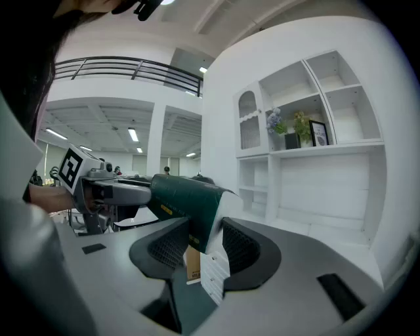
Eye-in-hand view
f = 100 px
Let me know the depth of the pack located at x=187, y=203. Report lengths in m. Digits only.
0.11
Let me know the depth of the surface at x=187, y=112. Report lengths in m. Digits only.
1.80
Let me know the depth of the surface at x=118, y=143. Report lengths in m. Digits only.
3.49
Let me know the depth of the surface at x=180, y=118. Report lengths in m. Digits only.
2.36
